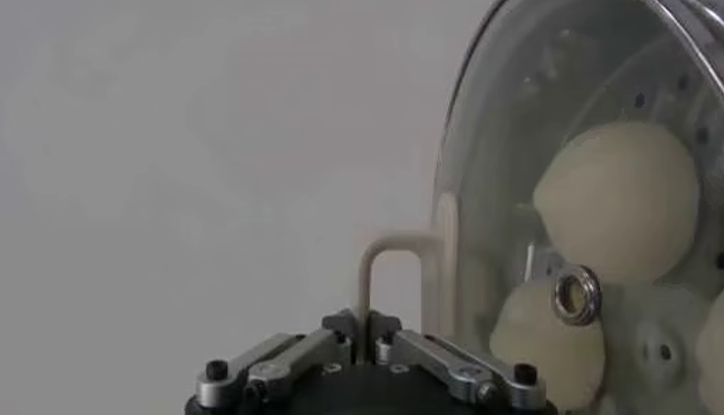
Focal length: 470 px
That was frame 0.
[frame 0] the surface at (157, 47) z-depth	48cm
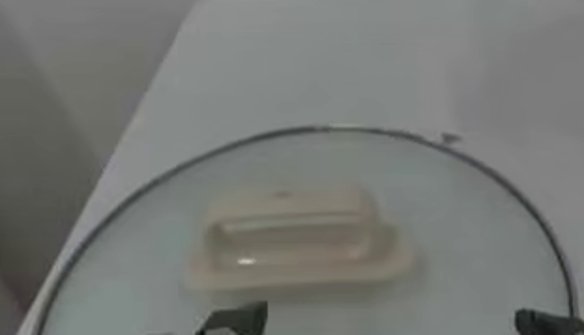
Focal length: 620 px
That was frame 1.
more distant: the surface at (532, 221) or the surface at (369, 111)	the surface at (369, 111)
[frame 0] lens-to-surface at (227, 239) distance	46cm
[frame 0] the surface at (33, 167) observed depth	45cm
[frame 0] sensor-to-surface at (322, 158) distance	49cm
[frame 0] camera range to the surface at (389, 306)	49cm
